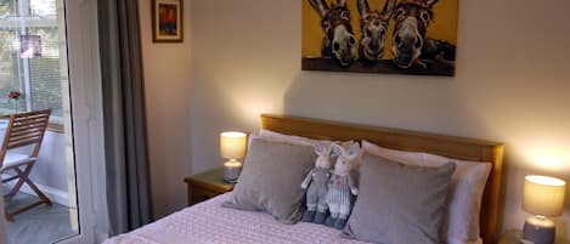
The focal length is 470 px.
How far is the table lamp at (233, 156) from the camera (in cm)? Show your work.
Endpoints: (233, 130), (233, 182)
Real size ≈ 34.5 cm
Size in pixels = 182 - 130 = 52 px
Distance from the camera = focal length * real size / size in pixels = 470 * 34.5 / 52 = 311.8 cm
